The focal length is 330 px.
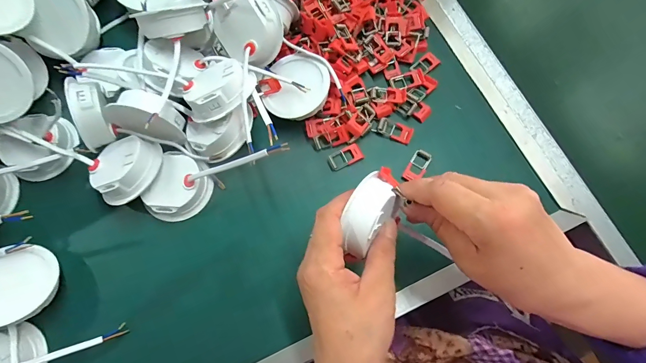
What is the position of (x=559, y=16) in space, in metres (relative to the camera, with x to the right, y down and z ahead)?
(0.406, -0.283, 0.572)

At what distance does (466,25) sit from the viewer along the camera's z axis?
400 mm

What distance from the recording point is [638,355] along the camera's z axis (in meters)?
0.22

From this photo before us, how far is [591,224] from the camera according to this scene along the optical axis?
0.34m

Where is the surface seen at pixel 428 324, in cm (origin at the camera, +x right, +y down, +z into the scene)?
(12.6, 17.0, 39.7)

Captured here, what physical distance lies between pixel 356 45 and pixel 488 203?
23.7 centimetres

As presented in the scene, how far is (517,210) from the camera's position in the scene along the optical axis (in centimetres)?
19.3

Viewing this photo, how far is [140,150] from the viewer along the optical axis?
1.007ft

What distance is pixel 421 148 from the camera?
0.35m

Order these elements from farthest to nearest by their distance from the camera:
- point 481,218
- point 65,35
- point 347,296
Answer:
point 65,35
point 347,296
point 481,218

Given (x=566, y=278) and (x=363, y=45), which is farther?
(x=363, y=45)

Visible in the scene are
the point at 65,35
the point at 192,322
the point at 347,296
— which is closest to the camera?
the point at 347,296

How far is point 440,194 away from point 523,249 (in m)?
0.06

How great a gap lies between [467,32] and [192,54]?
31.6 centimetres

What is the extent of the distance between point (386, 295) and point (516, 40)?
0.65 meters

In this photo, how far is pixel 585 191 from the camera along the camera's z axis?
0.34 metres

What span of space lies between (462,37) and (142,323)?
0.46 m

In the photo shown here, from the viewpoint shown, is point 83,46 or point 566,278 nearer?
point 566,278

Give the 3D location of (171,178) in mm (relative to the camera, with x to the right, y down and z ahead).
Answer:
(-149, -3, 328)

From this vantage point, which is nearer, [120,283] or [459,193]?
[459,193]

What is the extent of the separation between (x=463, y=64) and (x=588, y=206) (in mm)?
198

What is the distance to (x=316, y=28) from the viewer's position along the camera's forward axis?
0.36 metres

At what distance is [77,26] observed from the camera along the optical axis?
0.34 metres
